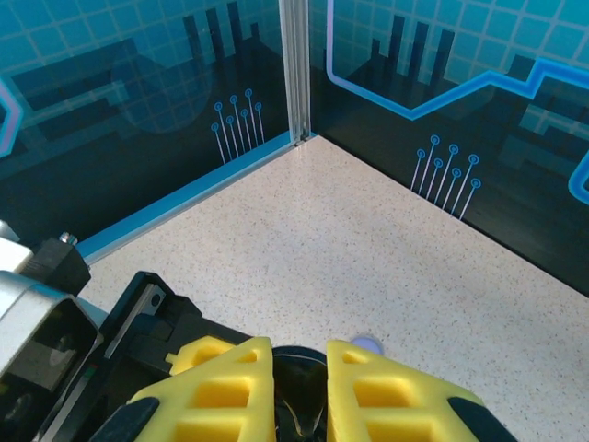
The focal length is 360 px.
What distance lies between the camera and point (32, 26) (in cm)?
46.7

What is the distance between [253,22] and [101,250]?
0.508 meters

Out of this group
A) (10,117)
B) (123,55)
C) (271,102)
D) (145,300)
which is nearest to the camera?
(145,300)

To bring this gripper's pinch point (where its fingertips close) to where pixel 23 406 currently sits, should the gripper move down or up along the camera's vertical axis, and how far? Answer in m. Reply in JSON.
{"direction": "down", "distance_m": 0.020}

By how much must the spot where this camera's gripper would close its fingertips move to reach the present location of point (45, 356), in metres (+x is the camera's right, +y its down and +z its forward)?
(-0.076, 0.005, 0.014)

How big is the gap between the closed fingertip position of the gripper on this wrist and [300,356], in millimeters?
7

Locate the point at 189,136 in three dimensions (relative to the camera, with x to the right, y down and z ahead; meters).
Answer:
(-0.212, -0.175, 0.714)

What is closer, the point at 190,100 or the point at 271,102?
the point at 190,100

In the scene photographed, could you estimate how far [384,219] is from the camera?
0.667 m

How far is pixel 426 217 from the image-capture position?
665mm

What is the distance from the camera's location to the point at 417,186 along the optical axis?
70.3cm

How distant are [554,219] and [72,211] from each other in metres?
0.790

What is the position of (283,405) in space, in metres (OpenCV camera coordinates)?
(-0.003, 0.047, 0.093)

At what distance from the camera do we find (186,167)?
75.0cm

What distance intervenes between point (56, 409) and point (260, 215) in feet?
1.840

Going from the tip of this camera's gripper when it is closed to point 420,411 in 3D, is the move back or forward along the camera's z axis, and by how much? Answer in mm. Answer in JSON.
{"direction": "back", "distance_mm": 34}

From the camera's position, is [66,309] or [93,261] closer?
[66,309]

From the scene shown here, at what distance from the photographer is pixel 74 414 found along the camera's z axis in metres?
0.134

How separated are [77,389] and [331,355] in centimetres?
11.8

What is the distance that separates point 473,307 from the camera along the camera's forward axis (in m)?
0.541

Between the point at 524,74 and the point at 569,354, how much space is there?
381mm

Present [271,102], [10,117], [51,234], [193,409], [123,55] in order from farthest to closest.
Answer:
[271,102] → [51,234] → [123,55] → [10,117] → [193,409]

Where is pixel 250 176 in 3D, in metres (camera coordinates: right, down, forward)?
(-0.096, -0.103, 0.768)

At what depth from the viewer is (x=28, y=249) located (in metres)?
0.114

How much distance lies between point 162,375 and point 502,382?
48.0 cm

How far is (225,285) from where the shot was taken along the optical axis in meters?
0.588

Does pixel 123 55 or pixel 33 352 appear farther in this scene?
pixel 123 55
